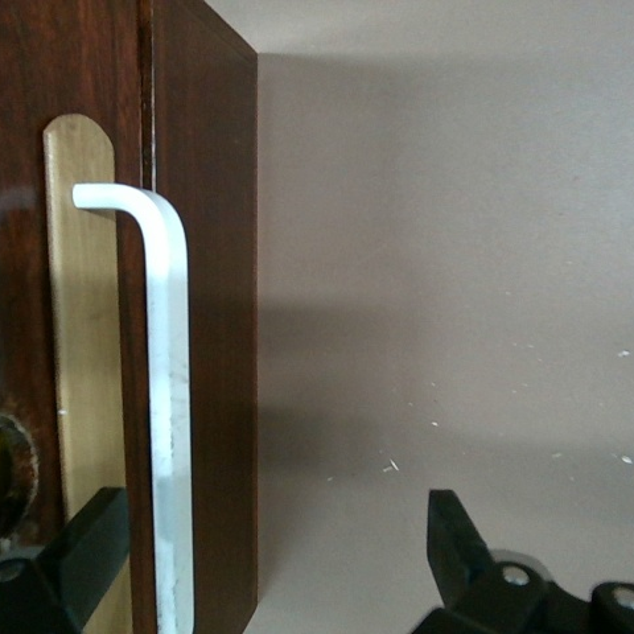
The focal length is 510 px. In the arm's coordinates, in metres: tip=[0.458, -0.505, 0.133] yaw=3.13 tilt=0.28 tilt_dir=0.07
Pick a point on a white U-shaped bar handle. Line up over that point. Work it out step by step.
White U-shaped bar handle: at (165, 250)
Spot straight below the gripper: (359, 402)
Gap right in the picture ≈ -0.023 m
Gap up in the picture ≈ 0.085 m
Picture right, in the arm's axes = (cos(yaw), sin(yaw)) = (cos(3.13), sin(3.13)) = (-1.000, 0.012)
Picture up, in the arm's axes = (-sin(yaw), cos(yaw)) = (-0.012, -1.000)
Move = gap right · picture right + gap up · picture up = -0.023 · (-1.000, 0.012) + 0.085 · (-0.012, -1.000) = (0.022, -0.085) m
Target = tip + move = (0.458, -0.505) + (0.022, -0.085) = (0.480, -0.590) m
Distance to move = √(0.022² + (-0.085)²) = 0.088 m
Lined up before the move (within 0.02 m)? 0.088 ≥ 0.02, so no
